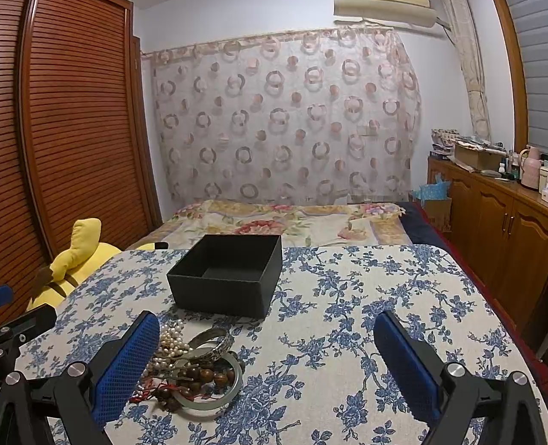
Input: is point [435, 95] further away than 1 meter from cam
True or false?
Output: True
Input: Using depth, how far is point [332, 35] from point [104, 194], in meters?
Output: 2.0 meters
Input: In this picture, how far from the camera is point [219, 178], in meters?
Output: 2.3 meters
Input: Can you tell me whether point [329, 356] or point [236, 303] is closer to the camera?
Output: Point [329, 356]
